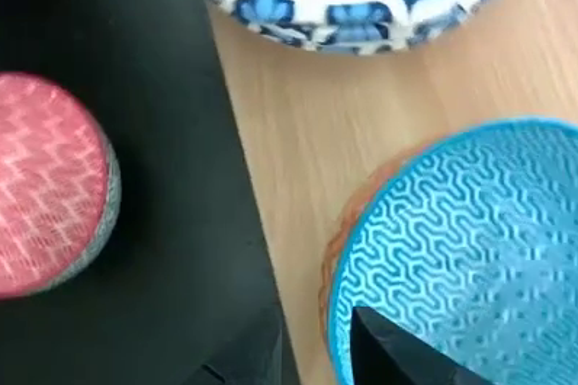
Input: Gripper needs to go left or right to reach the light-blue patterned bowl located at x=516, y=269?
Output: Right, as far as I can tell.
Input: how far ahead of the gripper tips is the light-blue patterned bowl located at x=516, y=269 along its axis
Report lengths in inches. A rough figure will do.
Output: Something like 3 in.
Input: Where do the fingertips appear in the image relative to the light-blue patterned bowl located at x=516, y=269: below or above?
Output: In the image, the fingertips are below the light-blue patterned bowl located at x=516, y=269.
